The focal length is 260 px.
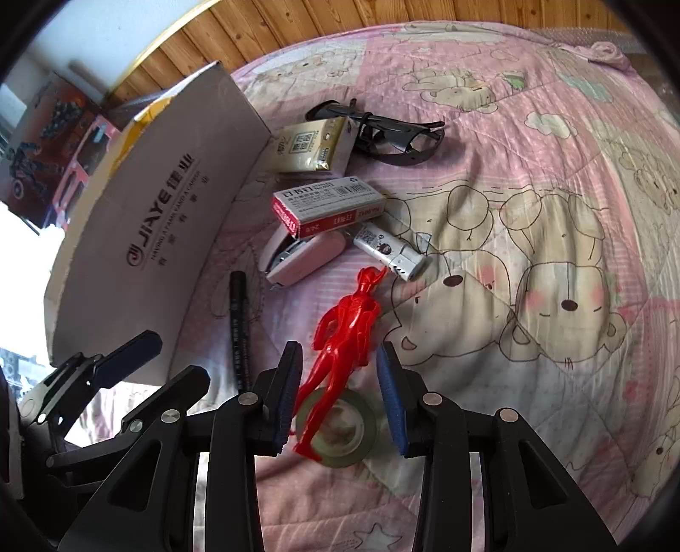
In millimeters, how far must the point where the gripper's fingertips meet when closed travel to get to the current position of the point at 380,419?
48

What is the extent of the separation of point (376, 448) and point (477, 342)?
8.4cm

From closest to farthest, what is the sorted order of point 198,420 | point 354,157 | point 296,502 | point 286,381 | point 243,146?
point 198,420 → point 286,381 → point 296,502 → point 354,157 → point 243,146

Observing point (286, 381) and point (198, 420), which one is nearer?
point (198, 420)

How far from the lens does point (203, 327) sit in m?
0.204

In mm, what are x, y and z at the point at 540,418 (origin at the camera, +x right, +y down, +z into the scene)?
(117, 78, 100)

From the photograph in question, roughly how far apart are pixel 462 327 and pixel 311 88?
353 millimetres

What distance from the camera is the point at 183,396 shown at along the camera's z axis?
4.00 inches

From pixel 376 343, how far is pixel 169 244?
0.600 ft

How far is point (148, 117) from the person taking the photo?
0.826 feet

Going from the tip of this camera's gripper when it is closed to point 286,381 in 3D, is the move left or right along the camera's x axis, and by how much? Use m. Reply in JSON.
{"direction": "left", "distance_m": 0.019}

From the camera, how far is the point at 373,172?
0.201 meters

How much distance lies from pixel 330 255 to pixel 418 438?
13.3cm

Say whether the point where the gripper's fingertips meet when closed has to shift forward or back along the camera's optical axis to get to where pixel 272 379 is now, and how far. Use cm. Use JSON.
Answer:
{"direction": "back", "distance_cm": 3.8}

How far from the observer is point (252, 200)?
23.9cm

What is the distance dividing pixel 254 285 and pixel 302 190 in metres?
0.083

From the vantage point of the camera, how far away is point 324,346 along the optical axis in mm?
162

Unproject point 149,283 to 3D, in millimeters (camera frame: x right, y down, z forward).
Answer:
(-153, 2, 176)

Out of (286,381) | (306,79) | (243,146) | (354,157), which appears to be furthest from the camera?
(306,79)

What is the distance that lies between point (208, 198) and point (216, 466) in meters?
0.228

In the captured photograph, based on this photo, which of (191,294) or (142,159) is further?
(191,294)

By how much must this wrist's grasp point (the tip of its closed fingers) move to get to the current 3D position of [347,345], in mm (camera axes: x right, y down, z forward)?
(4, -3, 6)

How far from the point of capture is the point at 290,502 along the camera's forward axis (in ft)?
0.418

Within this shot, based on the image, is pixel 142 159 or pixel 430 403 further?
pixel 142 159

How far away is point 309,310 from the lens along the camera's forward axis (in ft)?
0.576

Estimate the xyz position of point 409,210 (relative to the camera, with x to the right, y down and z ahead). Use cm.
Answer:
(5.2, -5.1, 17.7)

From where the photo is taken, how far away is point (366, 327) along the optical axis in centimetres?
13.8
